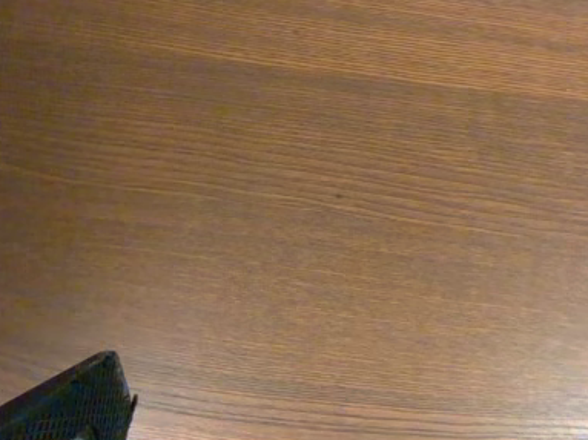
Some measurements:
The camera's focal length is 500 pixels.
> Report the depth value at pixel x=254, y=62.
373 mm
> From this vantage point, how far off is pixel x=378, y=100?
357 mm
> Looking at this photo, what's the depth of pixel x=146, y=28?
387 mm
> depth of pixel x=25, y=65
404 mm
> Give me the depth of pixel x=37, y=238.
405 mm
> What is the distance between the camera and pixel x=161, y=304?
390 mm
